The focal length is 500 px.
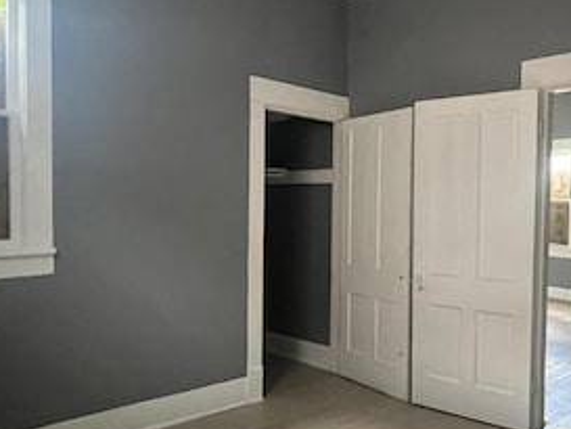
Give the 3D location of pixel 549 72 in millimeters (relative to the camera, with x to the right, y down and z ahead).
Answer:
(1589, -846, 2770)

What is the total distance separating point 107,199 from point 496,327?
94.6 inches

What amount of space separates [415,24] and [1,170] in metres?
2.72

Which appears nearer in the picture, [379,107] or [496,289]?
[496,289]

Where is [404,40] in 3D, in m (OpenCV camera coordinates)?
(0.93, -1.28, 3.65)

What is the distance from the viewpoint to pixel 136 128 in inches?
123

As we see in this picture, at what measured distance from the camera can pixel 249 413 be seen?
11.0 ft

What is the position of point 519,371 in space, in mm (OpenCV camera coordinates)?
(1436, 952, 2802)

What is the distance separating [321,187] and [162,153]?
1518mm

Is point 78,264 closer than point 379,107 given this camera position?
Yes

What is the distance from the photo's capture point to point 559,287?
21.1 feet

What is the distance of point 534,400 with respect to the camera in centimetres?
280

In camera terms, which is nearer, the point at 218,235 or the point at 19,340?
the point at 19,340

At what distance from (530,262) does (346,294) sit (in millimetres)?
1568

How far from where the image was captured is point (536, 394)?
2810 mm

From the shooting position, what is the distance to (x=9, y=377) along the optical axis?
2758 mm

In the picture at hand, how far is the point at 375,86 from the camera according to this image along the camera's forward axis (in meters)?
3.87

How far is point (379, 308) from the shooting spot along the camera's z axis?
366 centimetres

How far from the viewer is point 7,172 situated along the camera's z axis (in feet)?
9.24

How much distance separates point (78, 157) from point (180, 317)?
3.57 ft

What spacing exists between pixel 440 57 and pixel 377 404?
8.07 ft
